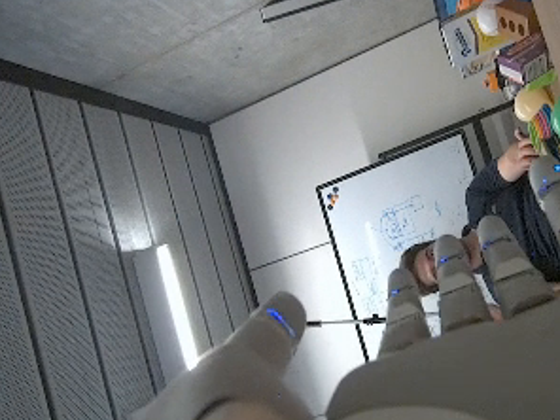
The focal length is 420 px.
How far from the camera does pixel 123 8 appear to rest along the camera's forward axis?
1641 millimetres

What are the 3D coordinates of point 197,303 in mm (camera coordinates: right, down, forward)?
(-378, 426, 2203)

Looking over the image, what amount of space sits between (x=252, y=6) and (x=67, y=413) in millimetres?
1490

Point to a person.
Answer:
(515, 218)

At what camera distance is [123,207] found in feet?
6.655

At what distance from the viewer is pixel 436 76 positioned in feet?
7.082

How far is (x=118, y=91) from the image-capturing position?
219.5 cm

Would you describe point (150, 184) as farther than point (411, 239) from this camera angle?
Yes

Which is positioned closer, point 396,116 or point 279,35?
point 279,35

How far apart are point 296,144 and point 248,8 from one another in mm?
875

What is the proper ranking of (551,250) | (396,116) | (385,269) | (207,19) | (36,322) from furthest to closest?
(396,116), (385,269), (207,19), (36,322), (551,250)

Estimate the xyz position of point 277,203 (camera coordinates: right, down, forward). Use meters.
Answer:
(0.006, -0.035, 2.572)

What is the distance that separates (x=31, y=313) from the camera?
61.34 inches

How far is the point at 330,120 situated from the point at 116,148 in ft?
3.540

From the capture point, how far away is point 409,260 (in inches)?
59.95

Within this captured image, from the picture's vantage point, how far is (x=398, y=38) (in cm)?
225.9

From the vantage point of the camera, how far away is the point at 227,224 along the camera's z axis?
262.1 centimetres

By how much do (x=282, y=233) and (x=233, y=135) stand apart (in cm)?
65.2
